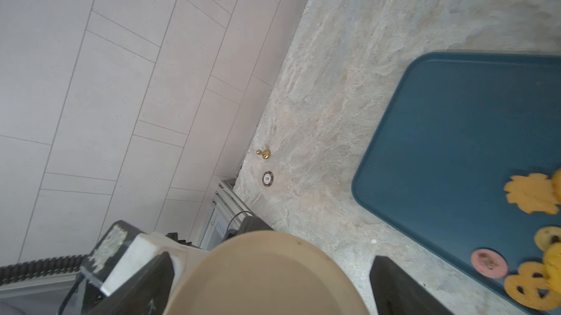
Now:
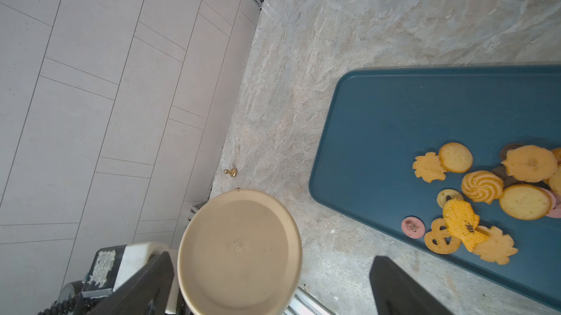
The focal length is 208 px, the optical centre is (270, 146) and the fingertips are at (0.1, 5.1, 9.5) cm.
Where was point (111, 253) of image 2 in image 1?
[123, 234]
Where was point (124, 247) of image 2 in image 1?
[136, 235]
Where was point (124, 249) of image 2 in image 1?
[135, 237]
